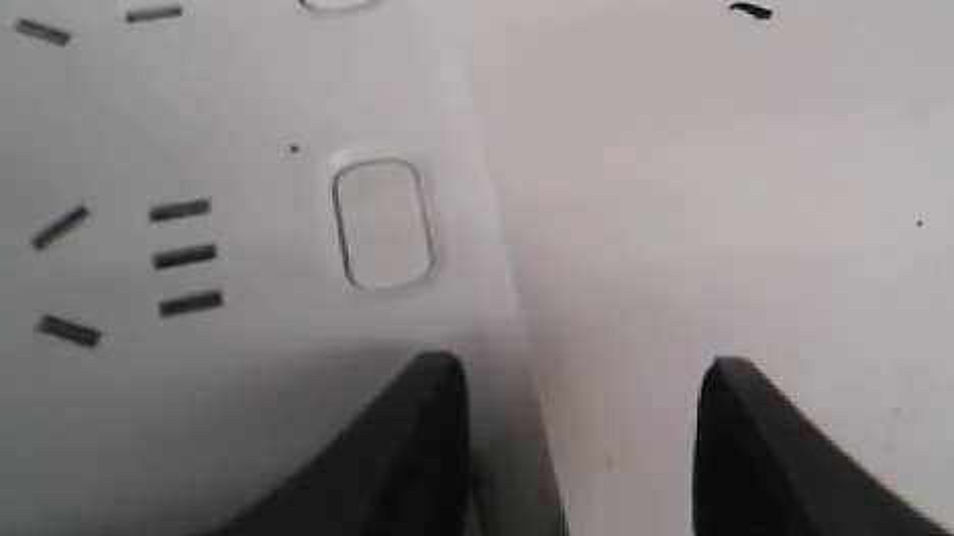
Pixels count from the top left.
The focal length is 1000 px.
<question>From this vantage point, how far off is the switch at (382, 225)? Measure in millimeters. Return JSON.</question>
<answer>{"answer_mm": 135}</answer>
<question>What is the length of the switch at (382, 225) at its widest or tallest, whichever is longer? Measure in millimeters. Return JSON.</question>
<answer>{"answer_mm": 18}</answer>
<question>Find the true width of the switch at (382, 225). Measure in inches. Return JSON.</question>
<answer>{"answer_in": 0.5}</answer>
